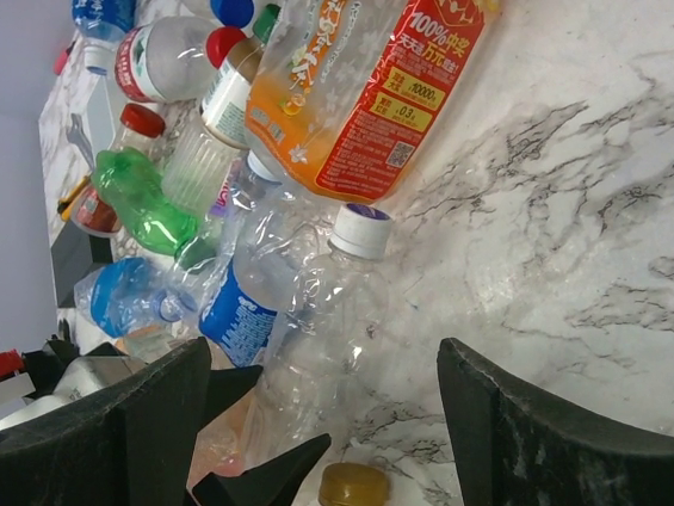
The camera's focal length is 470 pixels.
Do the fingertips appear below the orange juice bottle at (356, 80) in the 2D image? yes
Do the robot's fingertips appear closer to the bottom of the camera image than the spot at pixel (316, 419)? no
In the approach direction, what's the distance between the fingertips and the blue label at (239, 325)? 4 inches
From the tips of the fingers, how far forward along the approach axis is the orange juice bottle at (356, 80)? 5 inches
